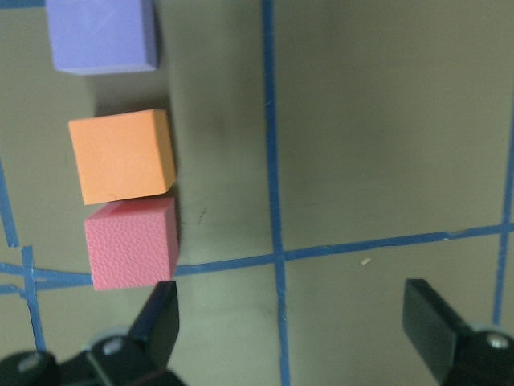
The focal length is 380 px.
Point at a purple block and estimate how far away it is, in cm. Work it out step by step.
Pixel: (99, 36)
Opposite edges: (50, 37), (154, 37)
Size in pixels = 154 − 50 = 104 px
Physical size ≈ 6.6 cm
Distance = focal length × physical size / size in pixels = 380 × 6.6 / 104 = 24.1 cm
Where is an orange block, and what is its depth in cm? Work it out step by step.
Pixel: (124, 156)
Opposite edges: (76, 163), (171, 149)
Size in pixels = √((171 − 76)² + (163 − 149)²) = 96 px
Physical size ≈ 7.3 cm
Distance = focal length × physical size / size in pixels = 380 × 7.3 / 96 = 28.9 cm
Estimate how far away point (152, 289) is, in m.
0.361
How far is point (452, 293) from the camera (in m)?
0.404
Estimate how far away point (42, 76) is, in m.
0.304
